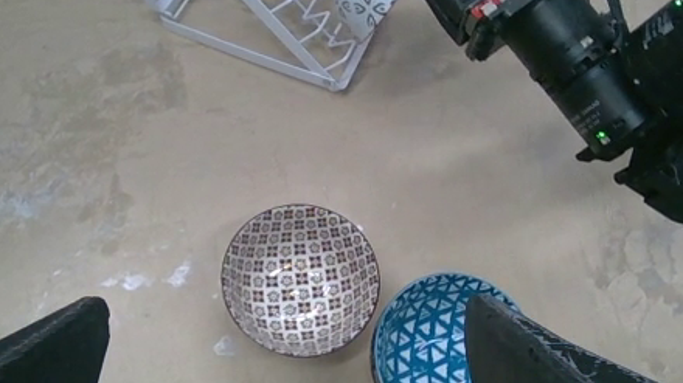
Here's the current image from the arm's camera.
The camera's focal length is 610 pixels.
How far to the side of the end effector does the blue bowl at (419, 338) lie?
Options: 86 millimeters to the right | 86 millimeters to the left
Answer: 86 millimeters to the right
how far ahead of the gripper tips is the brown-patterned bowl at (301, 269) along its axis
Options: 435 millimeters | 213 millimeters
Answer: 213 millimeters
